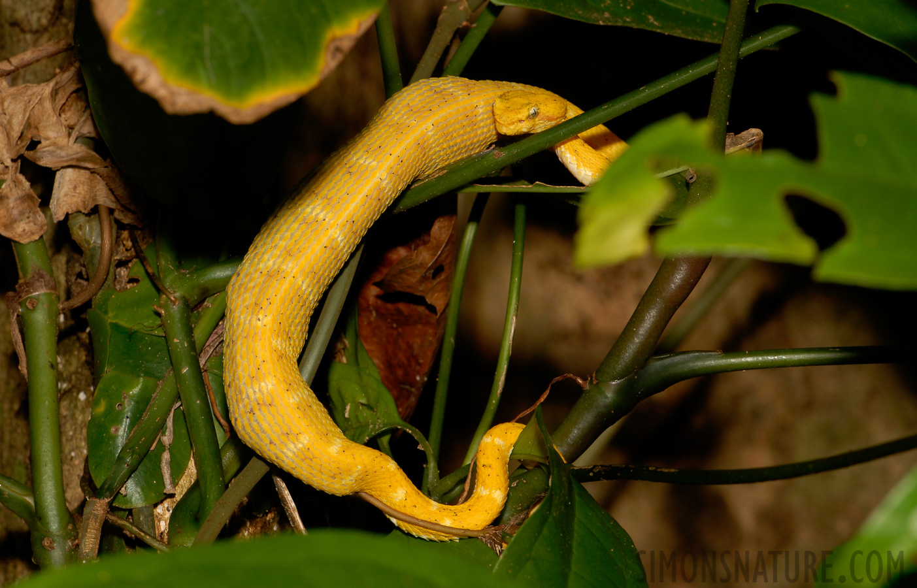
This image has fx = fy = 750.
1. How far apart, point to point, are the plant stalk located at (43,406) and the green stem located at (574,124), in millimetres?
199 mm
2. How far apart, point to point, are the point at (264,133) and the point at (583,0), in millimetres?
130 mm
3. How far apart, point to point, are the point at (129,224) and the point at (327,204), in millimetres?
80 mm
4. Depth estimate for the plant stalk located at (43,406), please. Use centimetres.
25.4 cm
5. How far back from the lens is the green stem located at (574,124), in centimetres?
23.9 cm
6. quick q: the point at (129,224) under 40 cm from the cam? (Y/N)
Y
